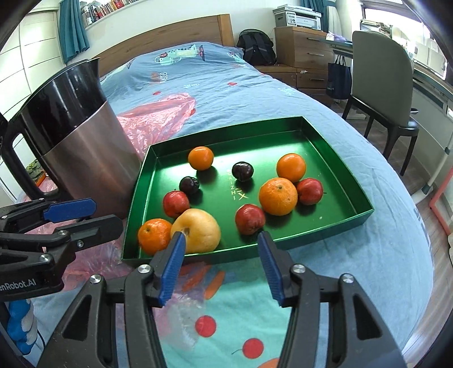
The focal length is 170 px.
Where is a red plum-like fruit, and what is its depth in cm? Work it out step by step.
Position in the image: (250, 219)
Edges: (236, 225), (263, 212)
Span in the image = sqrt((263 - 236)**2 + (225 - 212)**2) = 30 px
Physical span ~ 3.3 cm
Depth = focal length * physical span / span in the image = 170 * 3.3 / 30 = 18.7 cm
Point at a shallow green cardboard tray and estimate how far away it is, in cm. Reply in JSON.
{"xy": [365, 205], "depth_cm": 15.7}
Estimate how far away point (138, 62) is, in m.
0.897
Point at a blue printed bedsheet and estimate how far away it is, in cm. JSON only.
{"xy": [226, 85], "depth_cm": 60.4}
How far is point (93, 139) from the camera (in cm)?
16.4
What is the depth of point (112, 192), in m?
0.212
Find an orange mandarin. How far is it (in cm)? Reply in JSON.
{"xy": [153, 235], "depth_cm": 17.0}
